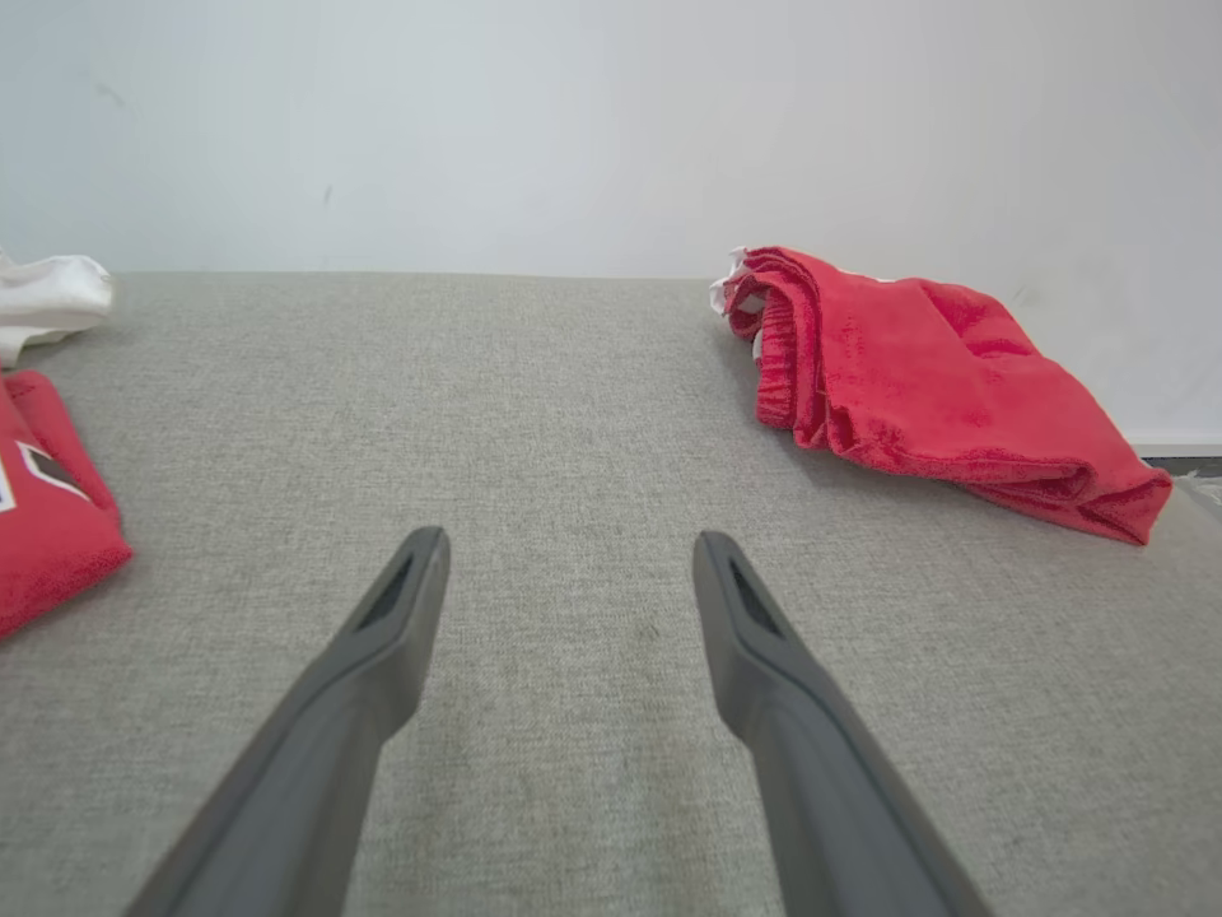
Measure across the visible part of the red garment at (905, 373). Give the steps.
Actual span: about 16.3 cm
Opposite edges: (728, 320), (1122, 438)
Span in pixels = sqrt((1122 - 728)^2 + (438 - 320)^2) = 411 px
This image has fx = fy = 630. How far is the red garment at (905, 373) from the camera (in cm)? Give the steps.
Depth = focal length * actual span / span in pixels = 630 * 16.3 / 411 = 25.0 cm
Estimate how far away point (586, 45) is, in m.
0.488
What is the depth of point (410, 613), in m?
0.085
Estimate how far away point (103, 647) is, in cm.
15.1
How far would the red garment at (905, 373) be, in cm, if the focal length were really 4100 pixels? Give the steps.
Depth = focal length * actual span / span in pixels = 4100 * 16.3 / 411 = 162.6 cm
